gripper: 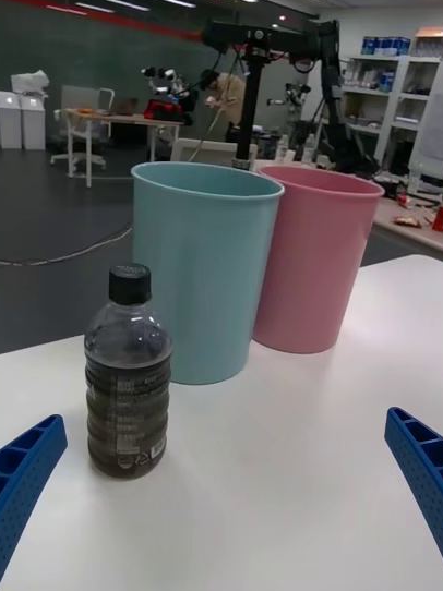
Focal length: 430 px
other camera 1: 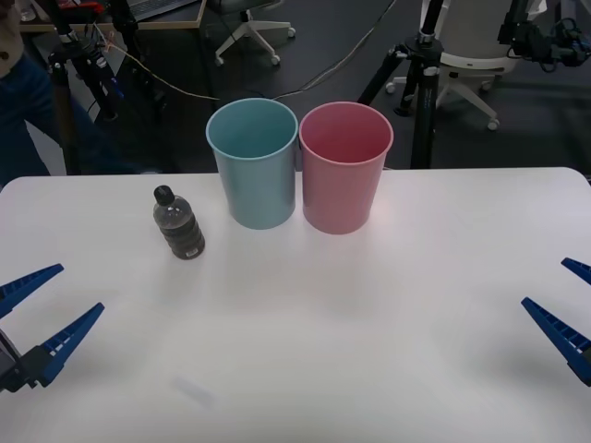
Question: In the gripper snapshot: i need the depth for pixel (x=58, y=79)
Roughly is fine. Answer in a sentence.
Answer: The depth is 20 feet.

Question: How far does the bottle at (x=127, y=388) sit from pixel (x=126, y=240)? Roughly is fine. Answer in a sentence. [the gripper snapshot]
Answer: It's about 10 feet.

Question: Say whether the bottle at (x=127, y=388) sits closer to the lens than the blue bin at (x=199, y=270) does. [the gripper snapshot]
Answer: Yes.

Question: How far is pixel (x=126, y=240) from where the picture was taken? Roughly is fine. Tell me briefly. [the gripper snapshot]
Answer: Maybe 11 feet.

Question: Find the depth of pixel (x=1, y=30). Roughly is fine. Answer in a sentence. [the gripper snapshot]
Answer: I'd estimate 19 feet.

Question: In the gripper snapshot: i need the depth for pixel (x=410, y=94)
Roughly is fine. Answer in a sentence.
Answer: It's 21 feet away.

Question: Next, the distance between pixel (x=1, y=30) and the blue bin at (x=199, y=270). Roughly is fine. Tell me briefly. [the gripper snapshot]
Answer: Around 23 feet.

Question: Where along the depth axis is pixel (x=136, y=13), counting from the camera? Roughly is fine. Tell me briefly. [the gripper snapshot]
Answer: Roughly 22 feet.

